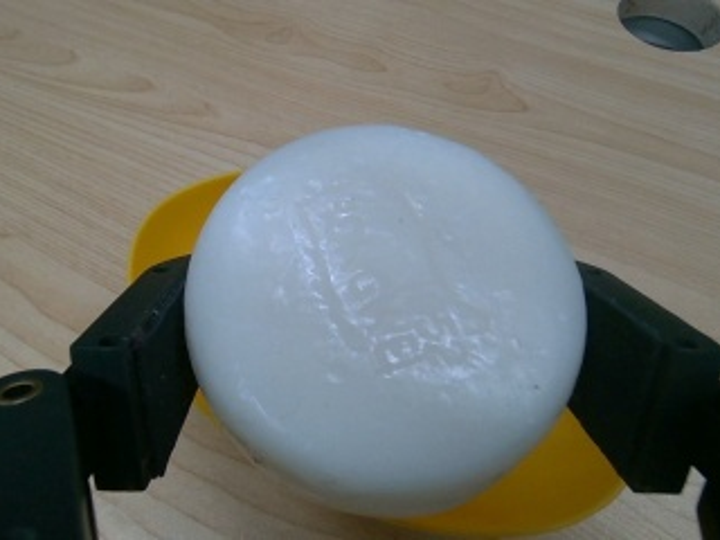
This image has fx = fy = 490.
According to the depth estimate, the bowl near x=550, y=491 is 97mm from the camera.
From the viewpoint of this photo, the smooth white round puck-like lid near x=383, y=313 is 72mm away.
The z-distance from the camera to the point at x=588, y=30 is 246mm.
